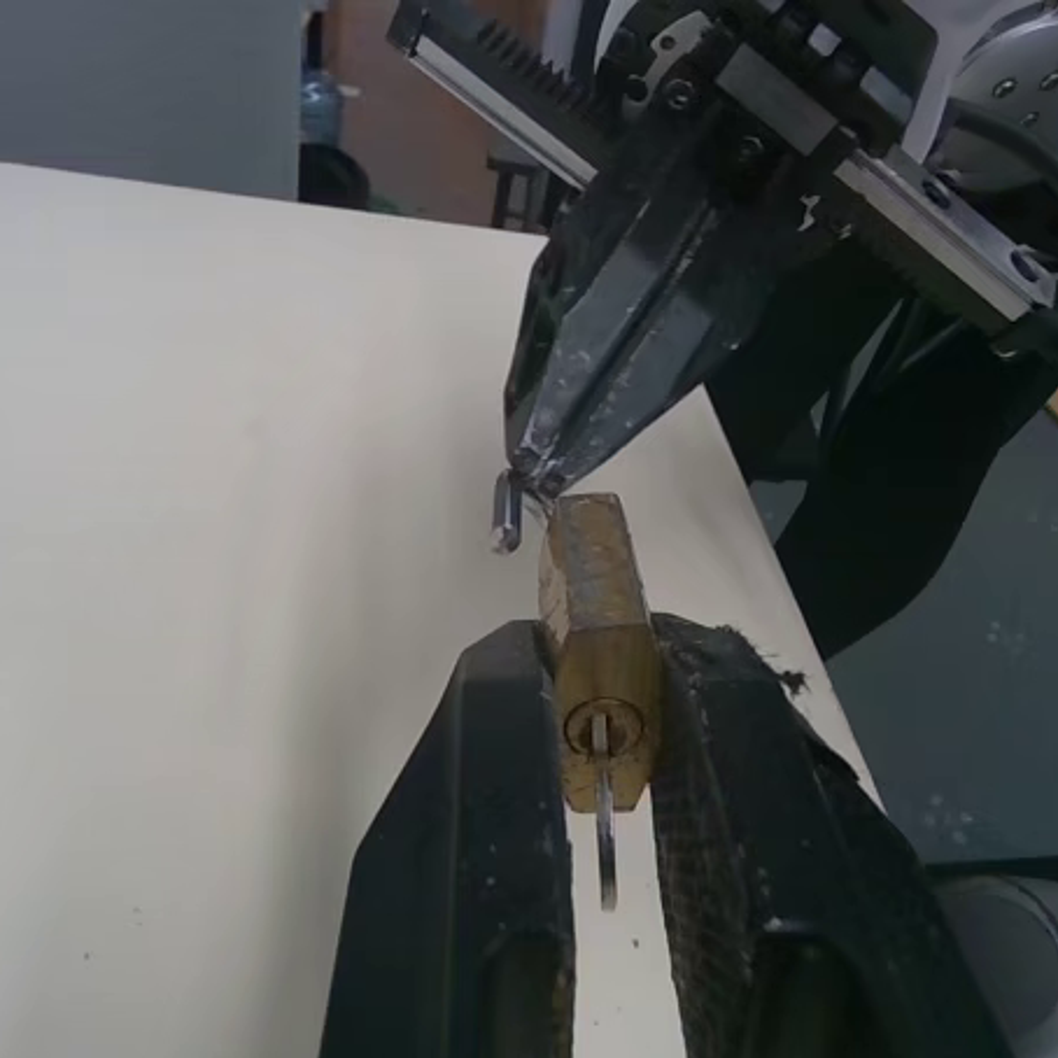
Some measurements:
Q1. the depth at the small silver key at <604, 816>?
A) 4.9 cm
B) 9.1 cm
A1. B) 9.1 cm

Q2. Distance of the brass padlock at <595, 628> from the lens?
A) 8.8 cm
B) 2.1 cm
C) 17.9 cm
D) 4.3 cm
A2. A) 8.8 cm

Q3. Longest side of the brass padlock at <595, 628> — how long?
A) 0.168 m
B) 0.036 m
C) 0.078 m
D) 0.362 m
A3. B) 0.036 m

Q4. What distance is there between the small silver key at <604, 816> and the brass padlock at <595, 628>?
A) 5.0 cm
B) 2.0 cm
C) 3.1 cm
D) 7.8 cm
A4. B) 2.0 cm

